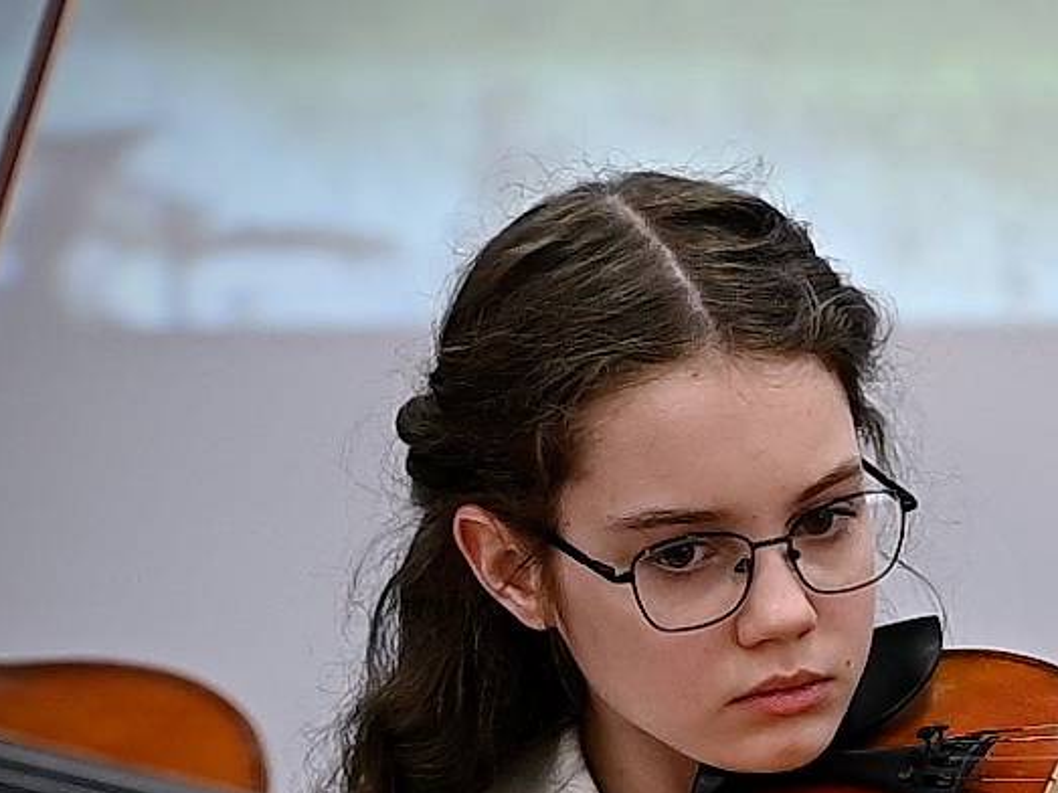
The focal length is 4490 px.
Prompt: Checking: how far is the eyeglasses from my camera right now, in m?
Response: 1.79 m

